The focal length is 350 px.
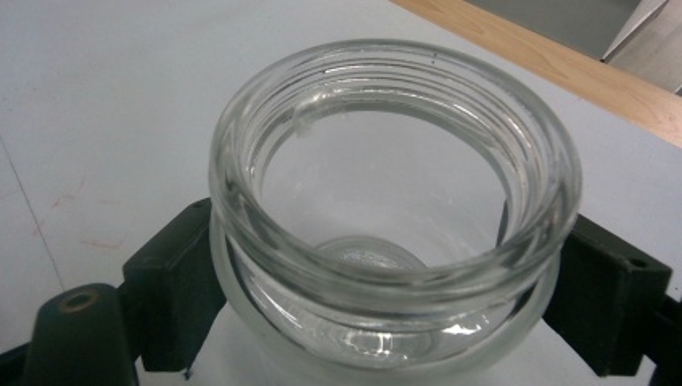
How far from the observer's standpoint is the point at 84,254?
153 mm

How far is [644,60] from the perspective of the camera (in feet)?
3.232

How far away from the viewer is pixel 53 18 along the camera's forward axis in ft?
0.888

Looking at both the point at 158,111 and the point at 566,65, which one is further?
the point at 566,65

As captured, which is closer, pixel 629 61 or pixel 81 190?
pixel 81 190

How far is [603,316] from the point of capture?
0.068m

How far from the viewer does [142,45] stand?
0.833 feet

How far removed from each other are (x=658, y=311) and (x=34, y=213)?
0.229 m

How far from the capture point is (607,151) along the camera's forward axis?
0.660 feet

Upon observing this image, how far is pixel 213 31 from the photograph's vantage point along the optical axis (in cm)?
27.0

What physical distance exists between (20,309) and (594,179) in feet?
0.901

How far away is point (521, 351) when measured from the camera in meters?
0.134

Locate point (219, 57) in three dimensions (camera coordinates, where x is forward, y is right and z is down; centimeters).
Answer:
(25.0, -8.7, -9.7)

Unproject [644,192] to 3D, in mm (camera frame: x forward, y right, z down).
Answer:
(184, 161, 0)

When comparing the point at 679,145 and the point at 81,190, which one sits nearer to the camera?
the point at 81,190

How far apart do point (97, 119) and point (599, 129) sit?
303 mm

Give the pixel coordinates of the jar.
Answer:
(393, 201)

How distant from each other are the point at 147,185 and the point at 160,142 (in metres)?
0.032
